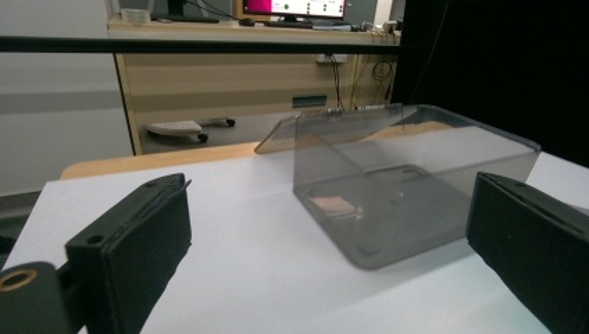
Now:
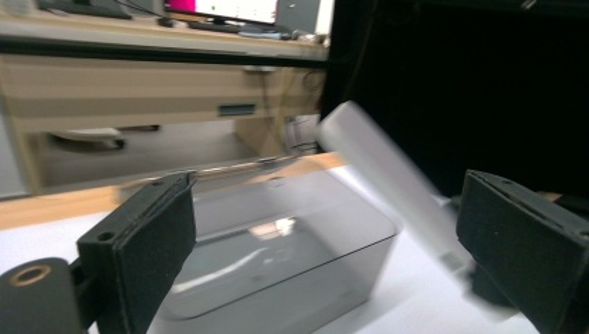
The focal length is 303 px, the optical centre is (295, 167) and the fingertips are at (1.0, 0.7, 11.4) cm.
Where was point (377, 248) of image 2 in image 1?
[519, 162]
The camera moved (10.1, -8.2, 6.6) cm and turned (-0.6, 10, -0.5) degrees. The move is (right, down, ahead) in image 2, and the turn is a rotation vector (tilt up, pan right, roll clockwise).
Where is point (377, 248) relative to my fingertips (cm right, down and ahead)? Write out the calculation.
Same point in image 1: (519, 162)
Lens distortion: small
With the camera's turn undone = (519, 162) rotated by (0.6, -10, 0.5) degrees = (446, 161)
Parallax in y = 161 − 248 = -87 px
Pixels from centre = 161 − 167 = -6 px
Depth = (focal length × move down − pixels from centre × move ahead) ÷ parallax = (303 × (-8.2) − (-6) × 6.6) ÷ (-87) = (-2484.6 − (-39.6)) ÷ (-87) = -2445 ÷ (-87) = 28.1 cm
Right of the camera = (x − centre x) × depth ÷ focal length = (377 − 295) × 28.1 ÷ 303 = 7.6 cm
Down from the camera = (y − centre y) × depth ÷ focal length = (248 − 167) × 28.1 ÷ 303 = 7.5 cm
Offset = (right, down, depth) − fingertips = (7.6, 7.5, 28.1) − (1.0, 0.7, 11.4) = (6.6, 6.8, 16.7) cm
Between the fingers? no
